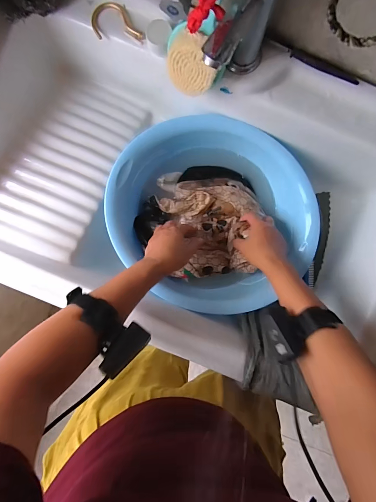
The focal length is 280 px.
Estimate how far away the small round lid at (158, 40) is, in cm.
43.0
